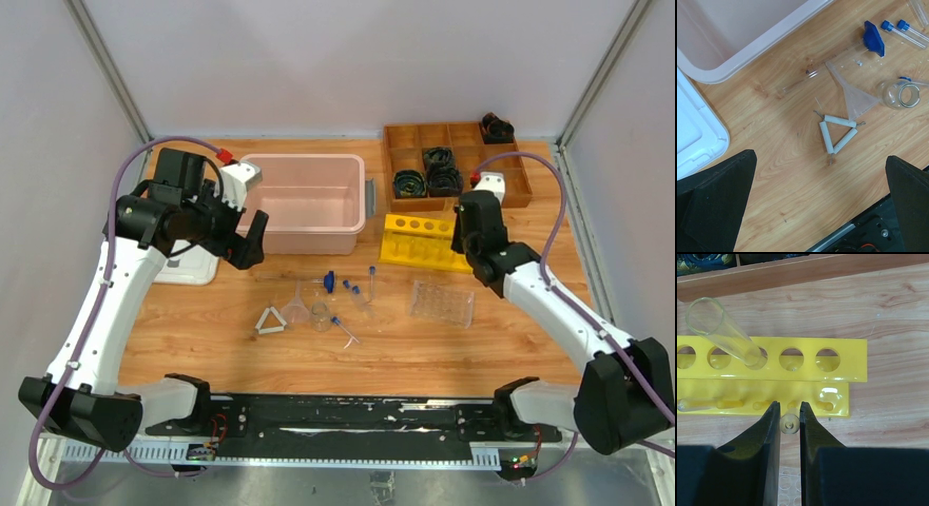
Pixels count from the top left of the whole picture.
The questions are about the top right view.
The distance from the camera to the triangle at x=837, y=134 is 38.6 cm.
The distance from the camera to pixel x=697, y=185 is 8.9 cm.
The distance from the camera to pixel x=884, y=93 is 33.1 cm.
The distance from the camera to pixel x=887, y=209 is 41.1 cm.
